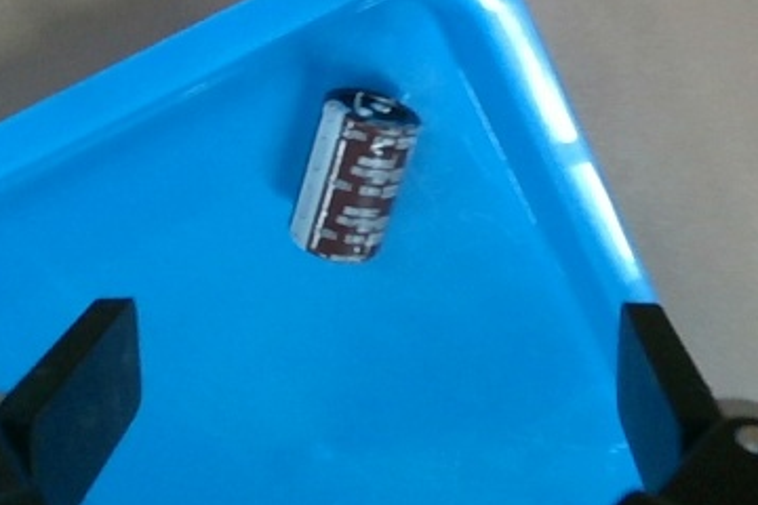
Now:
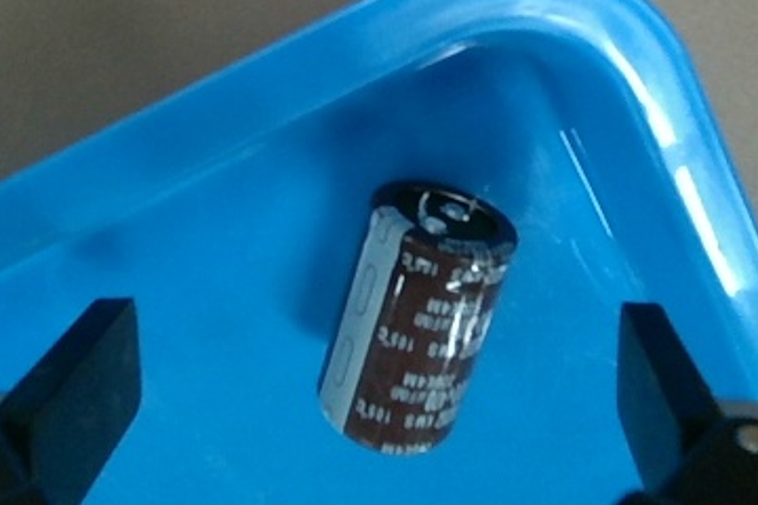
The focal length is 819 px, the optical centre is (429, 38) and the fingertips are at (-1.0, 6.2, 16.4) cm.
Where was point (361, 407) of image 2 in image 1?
[317, 231]
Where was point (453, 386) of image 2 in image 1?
[378, 217]
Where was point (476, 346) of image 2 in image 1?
[393, 191]
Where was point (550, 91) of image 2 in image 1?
[445, 30]
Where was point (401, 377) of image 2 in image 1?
[342, 209]
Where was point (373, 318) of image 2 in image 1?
[326, 171]
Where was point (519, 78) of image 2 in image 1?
[422, 19]
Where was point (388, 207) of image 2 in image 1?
[334, 100]
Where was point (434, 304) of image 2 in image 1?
[364, 159]
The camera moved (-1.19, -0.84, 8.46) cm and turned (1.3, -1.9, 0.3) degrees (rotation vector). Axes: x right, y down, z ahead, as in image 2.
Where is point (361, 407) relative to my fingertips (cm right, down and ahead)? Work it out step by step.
Match in image 1: (317, 231)
Lens distortion: small
Corrected for the turn = (317, 231) rotated by (-1.3, 1.9, -0.3) degrees = (345, 250)
Disparity in y = 250 - 407 = -157 px
Pixels from centre = 250 - 38 = 212 px
Depth = (focal length * move down - pixels from centre * move ahead) / disparity = (819 * (-0.84) - 212 * 8.46) / (-157) = (-687.96 - 1793.52) / (-157) = -2481.48 / (-157) = 15.8 cm
Right of the camera = (x - centre x) * depth / focal length = (361 - 429) * 15.8 / 819 = -1.3 cm
Down from the camera = (y - centre y) * depth / focal length = (407 - 38) * 15.8 / 819 = 7.1 cm
Offset = (right, down, depth) - fingertips = (-1.3, 7.1, 15.8) - (-1.0, 6.2, 16.4) = (-0.3, 0.9, -0.6) cm
Between the fingers? yes
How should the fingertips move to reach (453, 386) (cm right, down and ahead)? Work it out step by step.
Match in image 1: (378, 217)
Lens distortion: small
Corrected for the turn = (378, 217) rotated by (-1.3, 1.9, -0.3) degrees = (406, 236)
Disparity in y = 236 - 386 = -150 px
Pixels from centre = 236 - 38 = 198 px
Depth = (focal length * move down - pixels from centre * move ahead) / disparity = (819 * (-0.84) - 198 * 8.46) / (-150) = (-687.96 - 1675.08) / (-150) = -2363.04 / (-150) = 15.8 cm
Right of the camera = (x - centre x) * depth / focal length = (453 - 429) * 15.8 / 819 = 0.5 cm
Down from the camera = (y - centre y) * depth / focal length = (386 - 38) * 15.8 / 819 = 6.7 cm
Offset = (right, down, depth) - fingertips = (0.5, 6.7, 15.8) - (-1.0, 6.2, 16.4) = (1.5, 0.5, -0.6) cm
Between the fingers? yes
